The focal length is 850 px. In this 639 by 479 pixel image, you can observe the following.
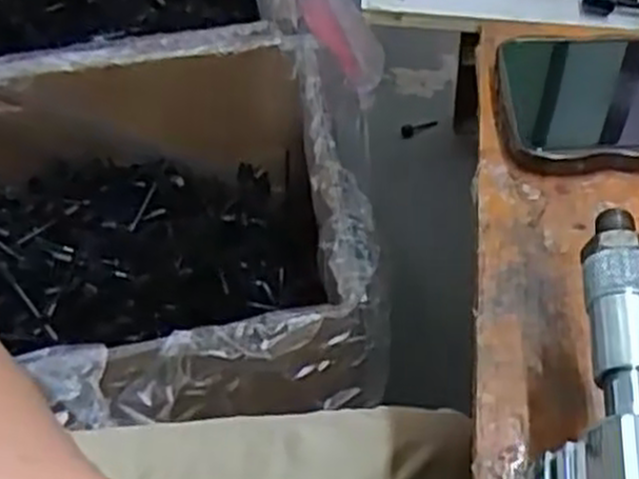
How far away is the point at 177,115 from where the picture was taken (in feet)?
2.716

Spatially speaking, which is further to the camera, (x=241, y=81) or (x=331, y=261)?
(x=241, y=81)

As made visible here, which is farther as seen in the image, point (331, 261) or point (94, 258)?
point (94, 258)

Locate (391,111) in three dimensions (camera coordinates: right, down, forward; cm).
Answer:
(11.4, -20.3, 132.8)

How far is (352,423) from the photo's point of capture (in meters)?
0.523

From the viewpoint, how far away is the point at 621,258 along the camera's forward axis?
0.849 feet

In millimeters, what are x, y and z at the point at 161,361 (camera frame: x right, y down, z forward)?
(-109, 86, 633)

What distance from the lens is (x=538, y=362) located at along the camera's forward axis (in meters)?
0.324

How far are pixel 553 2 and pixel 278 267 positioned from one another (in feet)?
1.611

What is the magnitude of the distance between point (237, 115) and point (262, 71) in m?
0.051

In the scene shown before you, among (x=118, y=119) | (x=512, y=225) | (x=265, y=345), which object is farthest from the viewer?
(x=118, y=119)

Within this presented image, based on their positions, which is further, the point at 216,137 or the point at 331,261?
the point at 216,137

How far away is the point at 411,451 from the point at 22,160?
0.545 metres

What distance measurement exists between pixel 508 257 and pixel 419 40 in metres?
1.093

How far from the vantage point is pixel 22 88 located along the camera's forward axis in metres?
0.807

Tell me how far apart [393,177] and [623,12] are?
3.113ft

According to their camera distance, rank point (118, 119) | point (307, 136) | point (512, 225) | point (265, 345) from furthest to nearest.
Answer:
1. point (118, 119)
2. point (307, 136)
3. point (265, 345)
4. point (512, 225)

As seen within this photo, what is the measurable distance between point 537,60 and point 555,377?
17.6 centimetres

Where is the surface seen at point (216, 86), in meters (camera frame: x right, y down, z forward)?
(-0.095, -0.145, 0.823)

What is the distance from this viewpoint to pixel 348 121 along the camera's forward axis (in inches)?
34.40

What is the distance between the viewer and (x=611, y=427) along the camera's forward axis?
212mm

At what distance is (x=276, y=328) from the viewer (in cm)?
63.7

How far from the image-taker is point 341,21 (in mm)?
1059
